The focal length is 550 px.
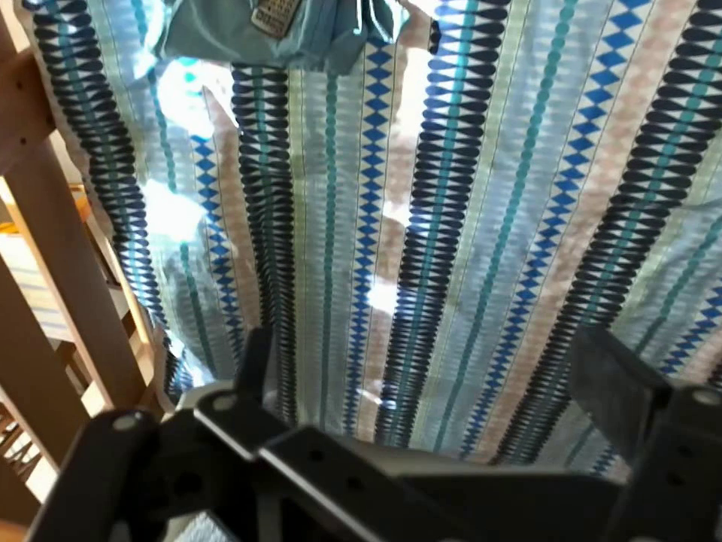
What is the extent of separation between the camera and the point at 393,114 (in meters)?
0.858

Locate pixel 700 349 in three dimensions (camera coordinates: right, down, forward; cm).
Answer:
(63.6, 14.8, 108.7)

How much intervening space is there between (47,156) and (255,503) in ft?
3.493

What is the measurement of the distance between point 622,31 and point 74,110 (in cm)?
82.9

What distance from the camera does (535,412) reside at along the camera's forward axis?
1311 millimetres

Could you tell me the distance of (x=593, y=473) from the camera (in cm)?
144.2

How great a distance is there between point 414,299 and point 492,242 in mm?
205

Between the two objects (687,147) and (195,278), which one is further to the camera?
(195,278)

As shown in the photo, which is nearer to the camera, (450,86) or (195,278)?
(450,86)

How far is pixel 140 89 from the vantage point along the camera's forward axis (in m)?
0.887

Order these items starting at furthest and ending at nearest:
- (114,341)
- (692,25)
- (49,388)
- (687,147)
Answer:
(114,341) → (49,388) → (687,147) → (692,25)

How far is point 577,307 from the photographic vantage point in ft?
3.494

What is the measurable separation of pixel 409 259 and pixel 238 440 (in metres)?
0.955

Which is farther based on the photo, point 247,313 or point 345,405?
point 345,405

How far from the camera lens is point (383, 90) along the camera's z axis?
0.835 m

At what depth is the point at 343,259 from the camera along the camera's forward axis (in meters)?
1.076

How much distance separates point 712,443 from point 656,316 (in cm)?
106.6

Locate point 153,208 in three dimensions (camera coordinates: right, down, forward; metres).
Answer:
(-0.393, -0.119, 1.022)

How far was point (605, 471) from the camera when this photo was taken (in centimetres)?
143.3

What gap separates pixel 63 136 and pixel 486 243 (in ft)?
2.514

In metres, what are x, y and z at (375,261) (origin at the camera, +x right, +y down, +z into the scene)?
(0.027, -0.018, 1.064)

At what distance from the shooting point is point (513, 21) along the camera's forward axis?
744 millimetres

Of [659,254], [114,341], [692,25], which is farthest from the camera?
[114,341]
